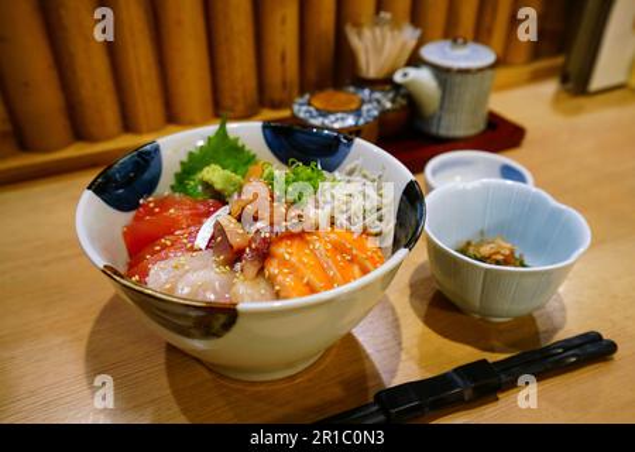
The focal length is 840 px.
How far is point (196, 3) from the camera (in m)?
0.598
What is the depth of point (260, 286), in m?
0.401
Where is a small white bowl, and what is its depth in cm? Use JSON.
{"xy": [517, 226], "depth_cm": 51.1}
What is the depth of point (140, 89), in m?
0.616
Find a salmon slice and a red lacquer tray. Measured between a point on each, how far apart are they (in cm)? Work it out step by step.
Salmon slice: at (319, 262), depth ≈ 40.6 cm
Red lacquer tray: at (432, 147), depth ≈ 64.2 cm
Difference in the image plane ≈ 11.7 cm
Depth difference = 64.2 - 40.6 = 23.6 cm
Distance = √(difference in the image plane² + depth difference²) = √(11.7² + 23.6²) = 26.3 cm
